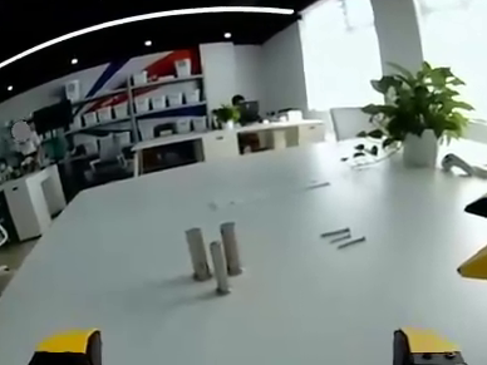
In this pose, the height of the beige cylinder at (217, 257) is 6 centimeters.
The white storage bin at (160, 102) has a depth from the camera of 472 centimeters.
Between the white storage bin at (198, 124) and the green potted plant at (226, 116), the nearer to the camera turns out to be the green potted plant.
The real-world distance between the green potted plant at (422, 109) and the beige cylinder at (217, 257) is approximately 79 centimeters.
